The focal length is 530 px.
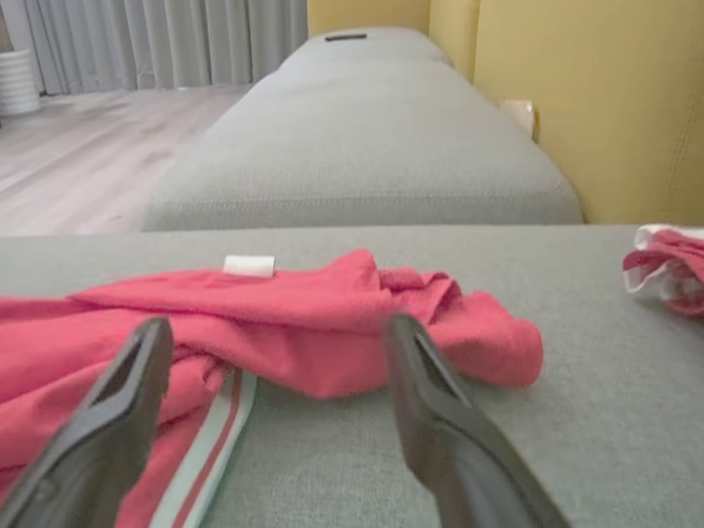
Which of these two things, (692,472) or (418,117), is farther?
(418,117)

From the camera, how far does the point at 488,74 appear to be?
52.98 inches

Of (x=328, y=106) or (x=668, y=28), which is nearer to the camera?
(x=668, y=28)

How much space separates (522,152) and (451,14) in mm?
1375

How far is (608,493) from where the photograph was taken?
0.684 feet

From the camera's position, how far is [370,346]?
0.235m

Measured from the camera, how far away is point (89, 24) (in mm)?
3557

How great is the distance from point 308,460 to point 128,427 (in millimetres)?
150

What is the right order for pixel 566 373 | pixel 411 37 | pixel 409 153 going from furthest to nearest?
1. pixel 411 37
2. pixel 409 153
3. pixel 566 373

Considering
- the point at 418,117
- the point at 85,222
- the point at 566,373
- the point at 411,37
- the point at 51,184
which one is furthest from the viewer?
the point at 411,37

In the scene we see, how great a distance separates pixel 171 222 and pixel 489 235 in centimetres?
39.4

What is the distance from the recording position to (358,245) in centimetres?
41.0

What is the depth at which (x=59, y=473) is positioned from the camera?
0.064 meters

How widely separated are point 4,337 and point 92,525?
190 mm

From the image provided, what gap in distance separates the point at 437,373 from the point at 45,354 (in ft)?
0.593

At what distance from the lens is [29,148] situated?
230.9 centimetres

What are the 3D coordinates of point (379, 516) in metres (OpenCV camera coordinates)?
(0.010, 0.094, 0.194)

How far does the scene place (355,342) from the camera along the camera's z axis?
0.234m

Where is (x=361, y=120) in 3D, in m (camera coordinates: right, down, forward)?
(0.011, -0.219, 0.822)

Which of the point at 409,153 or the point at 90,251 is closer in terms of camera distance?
the point at 90,251

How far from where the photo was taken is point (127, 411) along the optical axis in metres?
0.077

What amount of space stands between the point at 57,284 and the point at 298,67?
4.048ft

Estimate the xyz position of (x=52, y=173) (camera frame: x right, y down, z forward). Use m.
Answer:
(-1.179, -0.364, 1.939)
